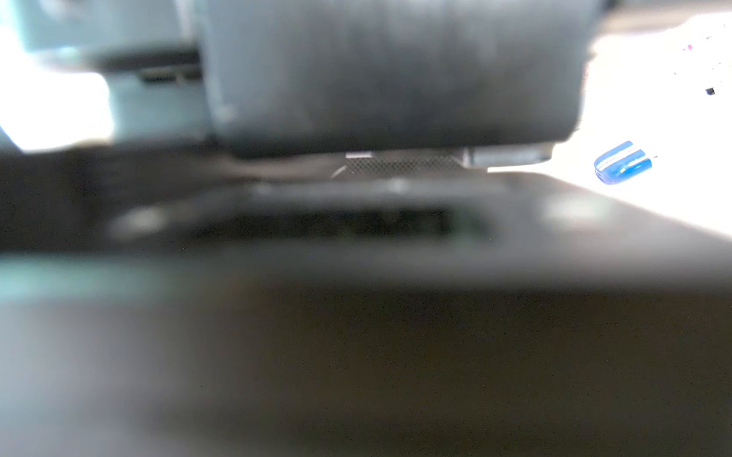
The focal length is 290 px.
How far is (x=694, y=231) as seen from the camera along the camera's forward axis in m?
0.030

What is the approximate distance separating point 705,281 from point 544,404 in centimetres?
1.6

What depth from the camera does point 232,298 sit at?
0.025 metres

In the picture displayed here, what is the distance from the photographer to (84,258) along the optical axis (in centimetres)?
2.7

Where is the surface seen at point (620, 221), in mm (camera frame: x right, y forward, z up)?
(30, 35, 1)

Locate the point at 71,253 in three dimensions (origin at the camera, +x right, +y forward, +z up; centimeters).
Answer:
(-2.7, 2.7, -0.2)

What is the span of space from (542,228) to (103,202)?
5.1 cm

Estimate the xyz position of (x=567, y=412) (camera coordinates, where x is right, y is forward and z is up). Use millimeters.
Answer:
(17, 24, -14)

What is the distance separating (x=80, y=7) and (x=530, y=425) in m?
0.060

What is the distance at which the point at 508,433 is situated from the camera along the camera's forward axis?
0.090 ft

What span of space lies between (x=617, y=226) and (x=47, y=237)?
0.057 meters

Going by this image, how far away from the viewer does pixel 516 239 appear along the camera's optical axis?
1.58 inches

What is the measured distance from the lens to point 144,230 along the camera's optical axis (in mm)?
35

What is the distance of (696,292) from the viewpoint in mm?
23

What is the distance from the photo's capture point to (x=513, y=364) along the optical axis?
2.4 cm

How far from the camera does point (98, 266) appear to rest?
25mm
